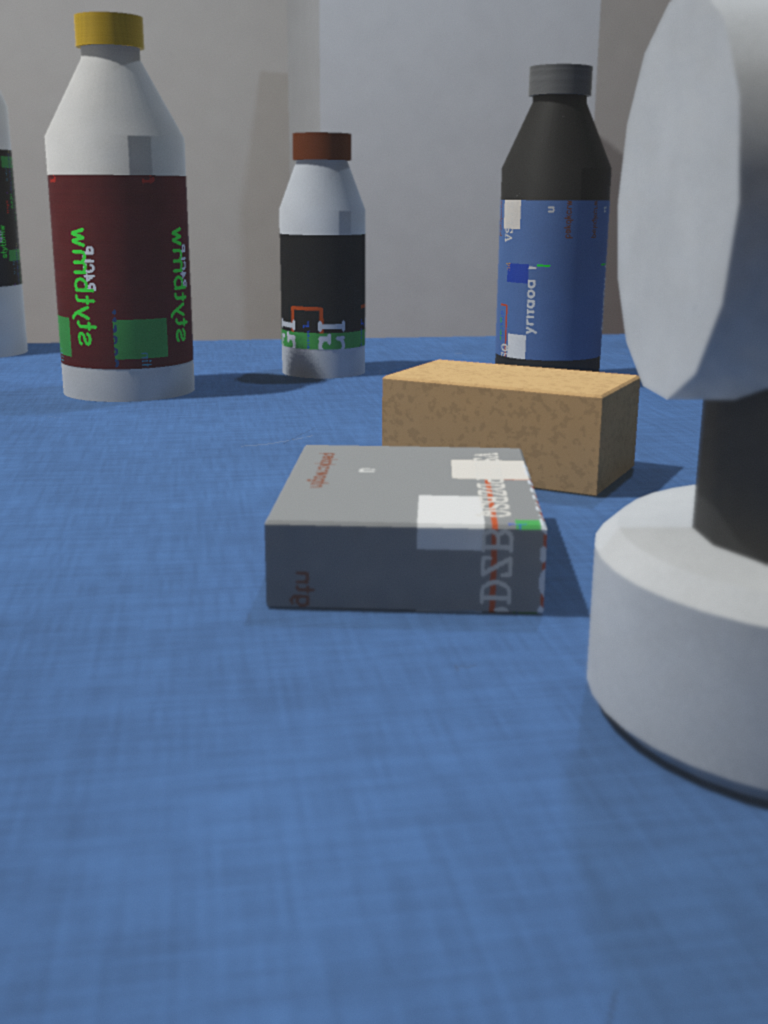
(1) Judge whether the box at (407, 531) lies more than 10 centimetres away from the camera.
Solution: yes
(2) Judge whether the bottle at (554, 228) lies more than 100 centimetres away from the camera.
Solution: no
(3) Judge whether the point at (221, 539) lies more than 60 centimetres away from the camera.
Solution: no
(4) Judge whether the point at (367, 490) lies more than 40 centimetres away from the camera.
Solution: no
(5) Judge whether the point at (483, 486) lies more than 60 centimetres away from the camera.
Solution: no
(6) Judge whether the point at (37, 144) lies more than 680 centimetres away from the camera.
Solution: no
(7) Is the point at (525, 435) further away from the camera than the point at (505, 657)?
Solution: yes
